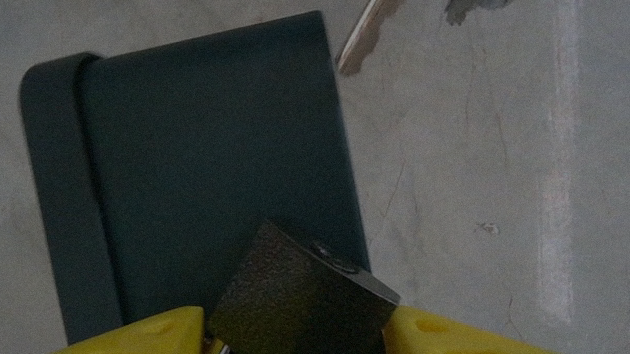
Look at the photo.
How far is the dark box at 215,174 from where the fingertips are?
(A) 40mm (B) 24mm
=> A
